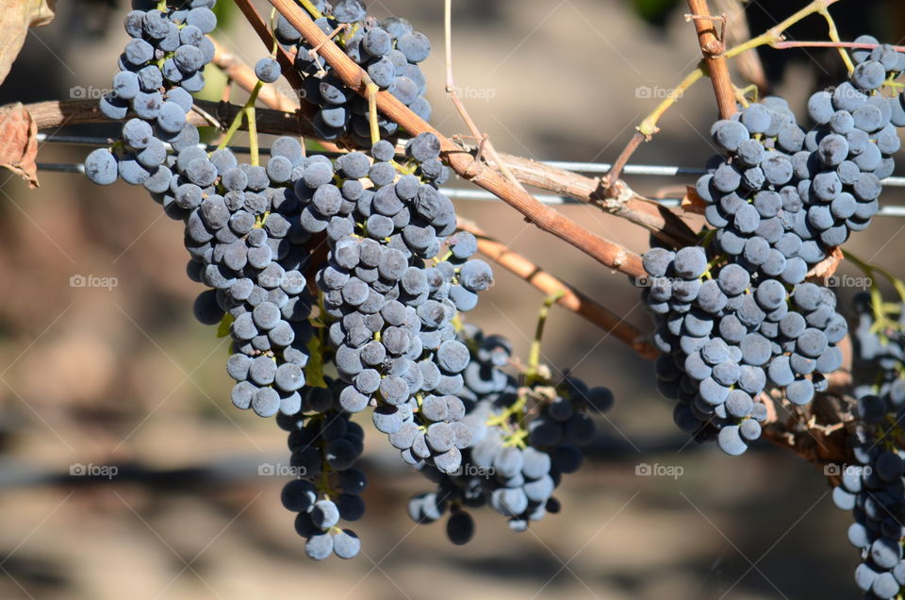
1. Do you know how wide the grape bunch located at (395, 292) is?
About 0.062 m, judging by the image.
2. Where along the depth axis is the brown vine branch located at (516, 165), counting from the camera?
The camera is 0.495 m from the brown vine branch located at (516, 165).
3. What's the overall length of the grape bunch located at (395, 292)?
Around 0.114 m, longest side.
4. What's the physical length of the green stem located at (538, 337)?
I'd guess 0.045 m.
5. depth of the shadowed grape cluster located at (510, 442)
About 0.560 m from the camera.
